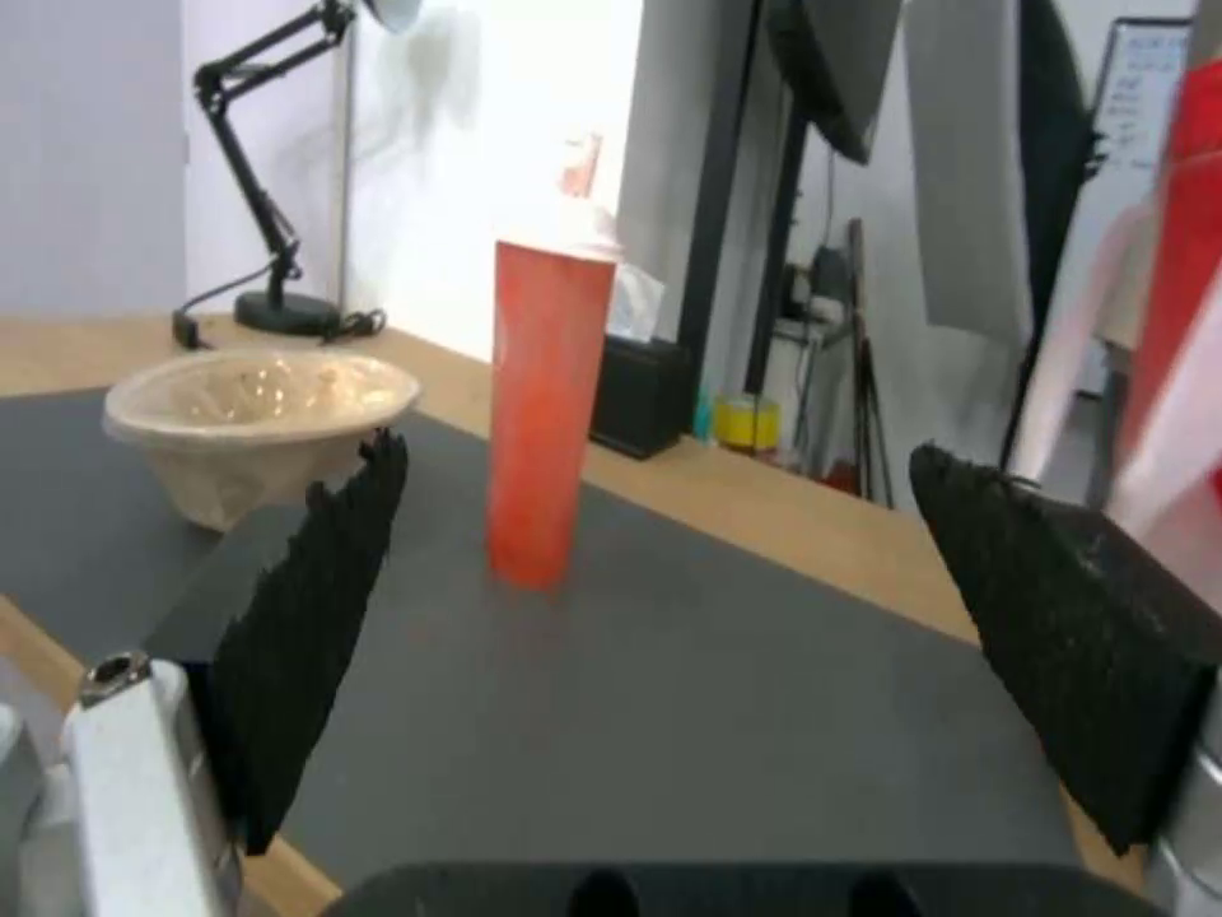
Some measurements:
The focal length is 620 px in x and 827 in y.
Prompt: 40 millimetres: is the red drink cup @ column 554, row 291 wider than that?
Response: yes

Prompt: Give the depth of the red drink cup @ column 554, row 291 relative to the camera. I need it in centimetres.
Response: approx. 36.5 centimetres

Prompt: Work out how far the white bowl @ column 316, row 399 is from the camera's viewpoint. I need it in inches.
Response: approx. 20.3 inches

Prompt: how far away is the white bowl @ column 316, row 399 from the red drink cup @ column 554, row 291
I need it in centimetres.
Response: approx. 26.5 centimetres

